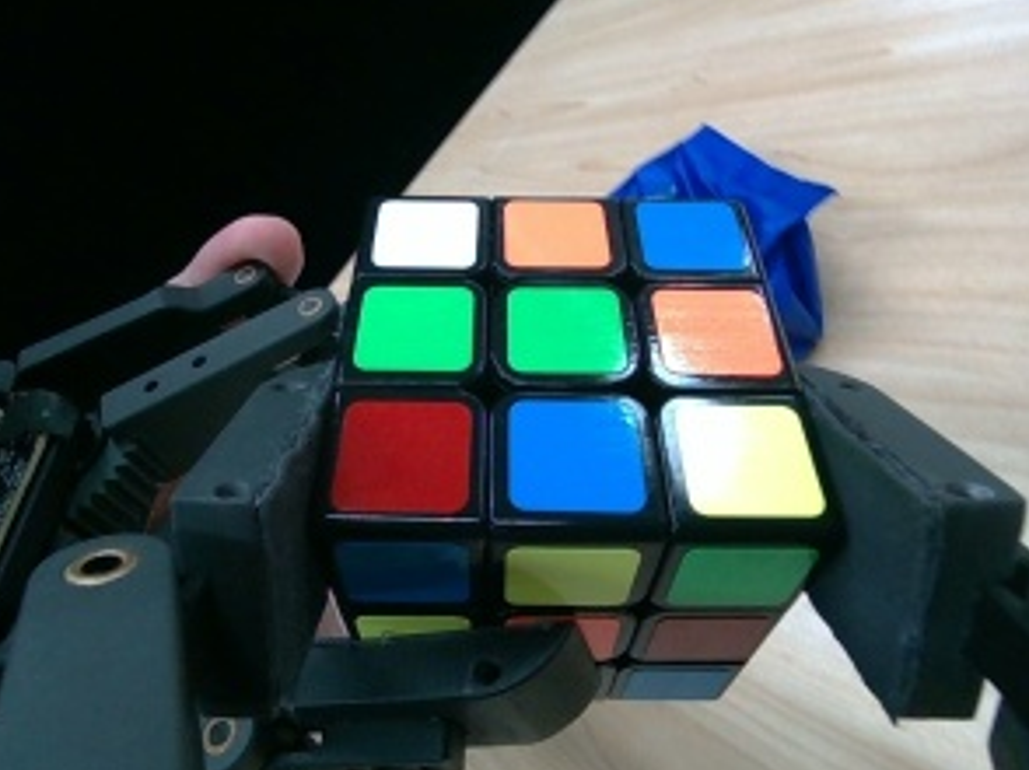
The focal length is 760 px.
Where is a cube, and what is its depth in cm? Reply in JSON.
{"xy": [568, 439], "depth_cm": 8.1}
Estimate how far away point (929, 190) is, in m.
0.26
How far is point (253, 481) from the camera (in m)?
0.07
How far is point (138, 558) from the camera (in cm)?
6.3
